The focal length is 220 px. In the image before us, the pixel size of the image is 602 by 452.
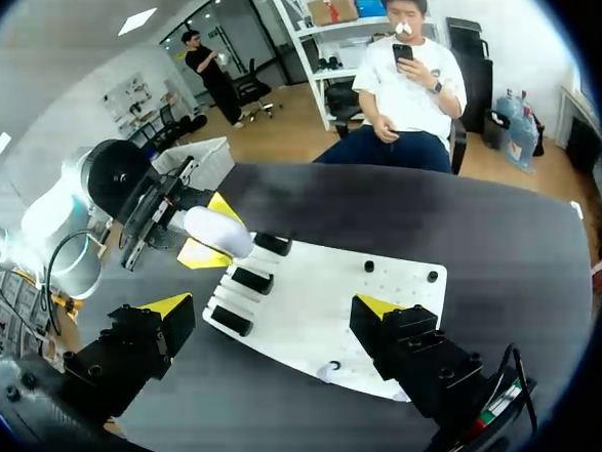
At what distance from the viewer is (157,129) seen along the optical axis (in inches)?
117.98

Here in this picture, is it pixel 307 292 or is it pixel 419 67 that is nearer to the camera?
pixel 307 292

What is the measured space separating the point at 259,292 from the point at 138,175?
199 millimetres

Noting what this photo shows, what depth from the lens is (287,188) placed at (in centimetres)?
40.2

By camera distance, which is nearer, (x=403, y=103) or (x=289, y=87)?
(x=403, y=103)

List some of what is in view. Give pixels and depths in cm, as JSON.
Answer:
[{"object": "board", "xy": [302, 295], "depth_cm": 25.8}, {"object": "case", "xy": [216, 233], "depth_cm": 14.1}]

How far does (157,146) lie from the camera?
2.742 meters

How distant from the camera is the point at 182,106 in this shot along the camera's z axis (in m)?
3.592

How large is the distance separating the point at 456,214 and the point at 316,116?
2288 millimetres

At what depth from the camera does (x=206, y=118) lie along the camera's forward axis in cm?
347.7

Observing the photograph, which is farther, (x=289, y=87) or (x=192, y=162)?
(x=289, y=87)

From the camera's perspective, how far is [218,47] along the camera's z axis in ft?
9.606

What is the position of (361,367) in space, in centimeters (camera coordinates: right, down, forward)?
(6.7, 14.7, 18.5)

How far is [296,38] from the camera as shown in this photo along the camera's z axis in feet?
4.112

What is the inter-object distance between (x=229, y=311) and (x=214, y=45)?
4745mm

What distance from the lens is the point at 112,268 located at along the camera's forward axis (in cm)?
43.3

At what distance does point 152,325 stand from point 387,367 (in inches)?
3.49

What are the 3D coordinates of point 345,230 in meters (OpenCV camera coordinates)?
(0.063, 0.006, 0.306)
